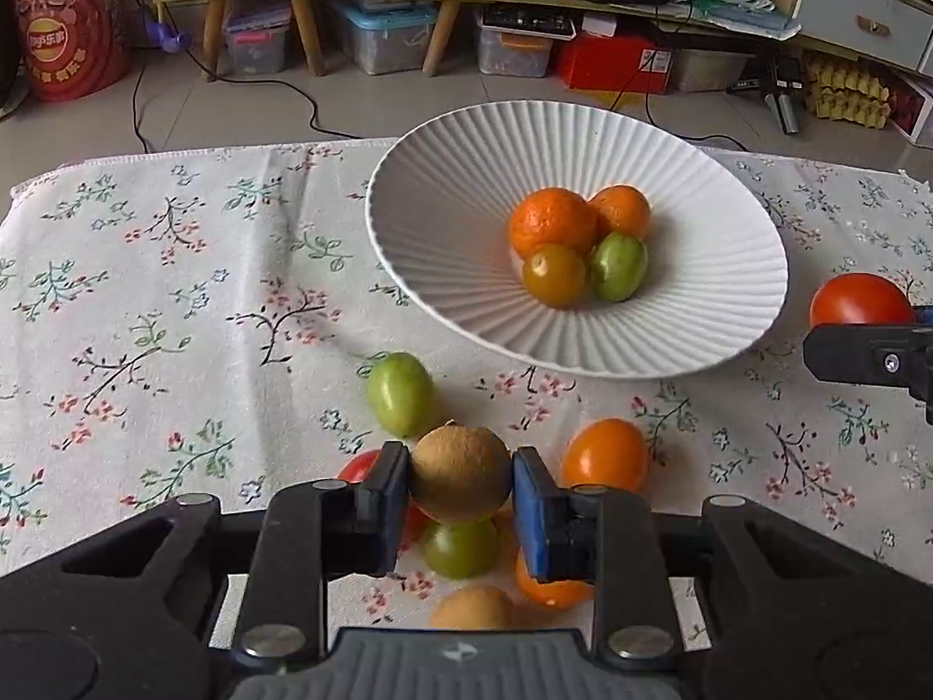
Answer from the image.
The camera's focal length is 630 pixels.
If a sheet were pulled sideways across the picture so it covered the orange tomato at (x=610, y=455) before the red tomato at (x=856, y=296), which side would it come from, right or left? Answer: left
If the orange tomato at (x=610, y=455) and the red tomato at (x=856, y=296) swapped places, which one would move rightward in the picture, the red tomato at (x=856, y=296) or the orange tomato at (x=610, y=455)? Answer: the orange tomato
In a largest-first ranking, would it be wrong to place the light green tomato at (x=619, y=262) behind the red bucket at (x=74, y=50)? Answer: no
